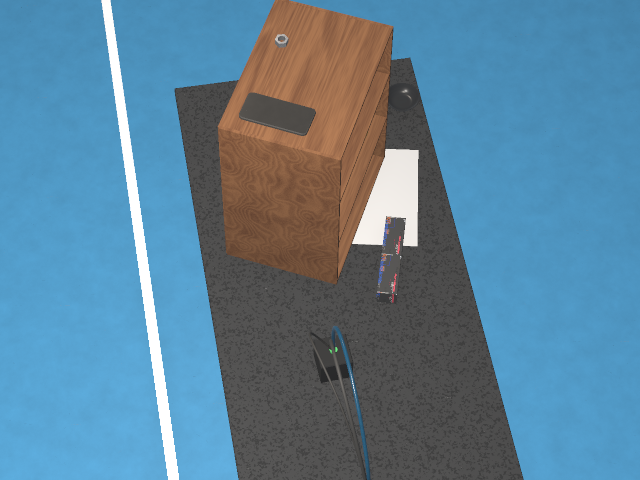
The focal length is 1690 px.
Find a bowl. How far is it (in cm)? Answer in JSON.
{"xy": [403, 97], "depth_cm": 415.4}
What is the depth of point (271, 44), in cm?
363.1
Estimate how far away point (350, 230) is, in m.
3.926
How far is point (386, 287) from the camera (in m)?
3.800
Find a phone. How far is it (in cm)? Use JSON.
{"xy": [277, 114], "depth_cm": 351.4}
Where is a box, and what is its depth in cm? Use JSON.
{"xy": [391, 260], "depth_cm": 384.1}
